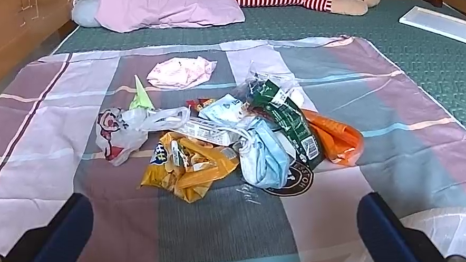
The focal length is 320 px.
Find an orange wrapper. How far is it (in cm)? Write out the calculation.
Location: (337, 136)
Edges: (323, 153), (336, 120)
Size in the image = sqrt((336 - 323)**2 + (153 - 120)**2) = 35 px
Real size ~ 5.0 cm
Distance from the camera = focal length * real size / size in the image = 320 * 5.0 / 35 = 45.7 cm
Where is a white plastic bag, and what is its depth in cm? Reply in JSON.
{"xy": [126, 131], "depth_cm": 43.9}
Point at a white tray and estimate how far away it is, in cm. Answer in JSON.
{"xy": [456, 28], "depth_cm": 111.1}
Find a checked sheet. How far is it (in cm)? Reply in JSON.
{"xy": [37, 188], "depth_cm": 39.8}
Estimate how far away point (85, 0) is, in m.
1.084
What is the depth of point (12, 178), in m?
0.410
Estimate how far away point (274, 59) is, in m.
0.773
